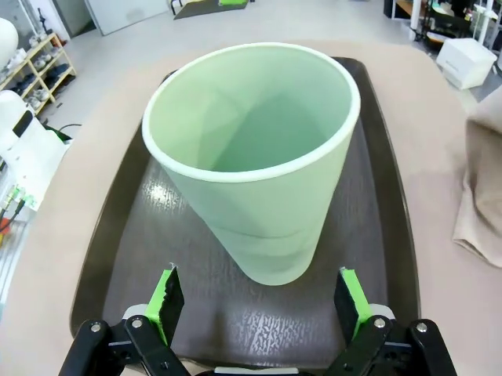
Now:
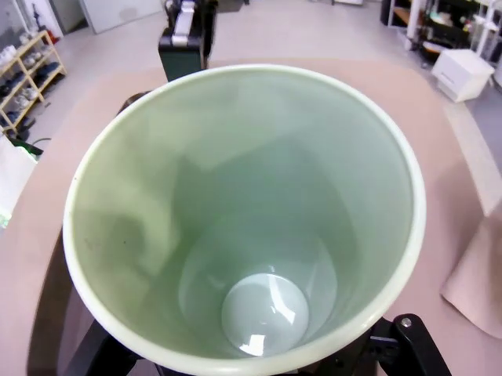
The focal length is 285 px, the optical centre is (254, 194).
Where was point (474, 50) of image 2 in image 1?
[477, 39]
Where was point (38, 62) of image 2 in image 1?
[49, 64]
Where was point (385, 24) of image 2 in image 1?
[389, 17]
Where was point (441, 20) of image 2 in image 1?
[443, 10]
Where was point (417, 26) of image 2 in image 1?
[420, 17]
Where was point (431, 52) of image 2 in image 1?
[435, 41]
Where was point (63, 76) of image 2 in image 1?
[73, 77]
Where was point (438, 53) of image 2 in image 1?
[441, 43]
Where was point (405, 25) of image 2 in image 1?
[408, 17]
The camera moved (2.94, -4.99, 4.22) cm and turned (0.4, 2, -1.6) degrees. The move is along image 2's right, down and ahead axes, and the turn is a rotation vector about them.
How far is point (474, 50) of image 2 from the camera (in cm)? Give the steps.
Match in image 1: (477, 39)
Lens distortion: too large to triangulate
Depth ≈ 166.9 cm
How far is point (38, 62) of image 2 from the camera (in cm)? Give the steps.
Match in image 1: (49, 64)
Lens distortion: too large to triangulate
Depth ≈ 201.0 cm
